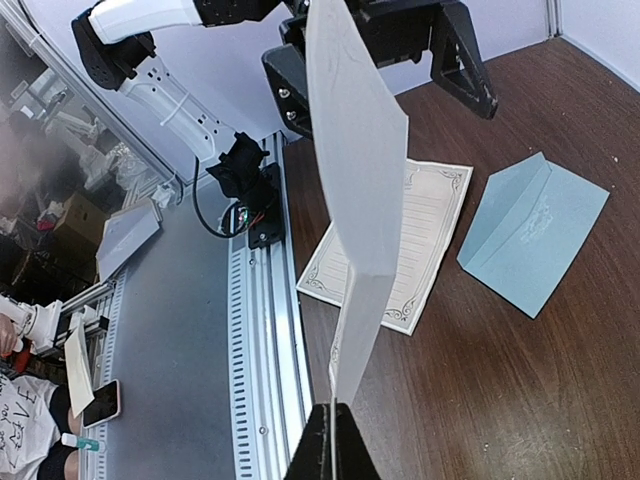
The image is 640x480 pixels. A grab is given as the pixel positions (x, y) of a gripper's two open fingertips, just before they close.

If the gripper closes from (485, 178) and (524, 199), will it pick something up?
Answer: Yes

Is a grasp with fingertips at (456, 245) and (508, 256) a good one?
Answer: No

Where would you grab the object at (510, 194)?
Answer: [[472, 195], [521, 205]]

